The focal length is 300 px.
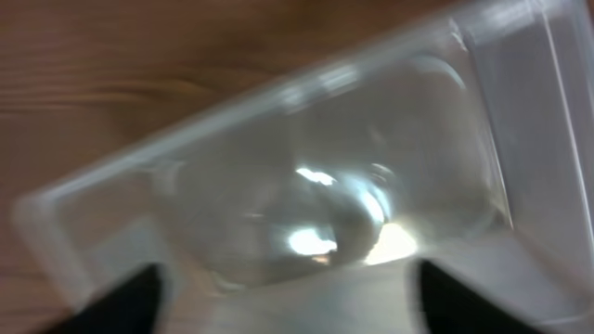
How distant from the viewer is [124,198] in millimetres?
312

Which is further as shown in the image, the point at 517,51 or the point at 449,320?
the point at 517,51

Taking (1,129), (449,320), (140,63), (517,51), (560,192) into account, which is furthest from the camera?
(1,129)

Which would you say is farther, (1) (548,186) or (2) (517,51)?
(1) (548,186)

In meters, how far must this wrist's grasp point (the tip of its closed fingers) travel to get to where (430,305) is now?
0.039

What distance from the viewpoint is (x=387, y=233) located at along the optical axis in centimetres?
26.8

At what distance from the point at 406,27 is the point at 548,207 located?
0.180m

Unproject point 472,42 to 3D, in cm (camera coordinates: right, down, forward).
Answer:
(12.4, -9.0, 21.4)

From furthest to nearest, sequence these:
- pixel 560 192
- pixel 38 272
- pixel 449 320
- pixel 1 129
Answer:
pixel 38 272
pixel 1 129
pixel 560 192
pixel 449 320

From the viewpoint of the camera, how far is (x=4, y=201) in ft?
1.137

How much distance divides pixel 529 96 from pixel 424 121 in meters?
0.073

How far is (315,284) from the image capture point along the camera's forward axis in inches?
11.77

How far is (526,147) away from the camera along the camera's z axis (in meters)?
0.226

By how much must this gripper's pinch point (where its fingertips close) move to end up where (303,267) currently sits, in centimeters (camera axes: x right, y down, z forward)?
(0.5, 6.5, 20.1)

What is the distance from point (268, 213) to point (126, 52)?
193 millimetres

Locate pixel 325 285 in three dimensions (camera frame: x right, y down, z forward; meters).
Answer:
(0.026, 0.116, 0.297)

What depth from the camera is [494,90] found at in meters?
0.220

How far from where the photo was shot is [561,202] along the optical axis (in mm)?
233

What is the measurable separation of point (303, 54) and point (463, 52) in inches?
4.62

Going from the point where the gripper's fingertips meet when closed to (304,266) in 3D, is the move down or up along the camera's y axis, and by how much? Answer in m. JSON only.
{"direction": "down", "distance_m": 0.064}

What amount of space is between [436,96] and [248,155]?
16.2 centimetres

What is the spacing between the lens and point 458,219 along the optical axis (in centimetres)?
25.2

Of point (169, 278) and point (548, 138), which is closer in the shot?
point (548, 138)

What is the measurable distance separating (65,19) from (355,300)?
374 millimetres

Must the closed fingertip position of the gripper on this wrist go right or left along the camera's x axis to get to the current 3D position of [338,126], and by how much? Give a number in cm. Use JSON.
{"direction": "right", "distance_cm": 3.3}

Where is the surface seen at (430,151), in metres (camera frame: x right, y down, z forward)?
(0.105, -0.012, 0.241)

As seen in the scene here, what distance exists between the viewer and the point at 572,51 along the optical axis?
20.4 cm
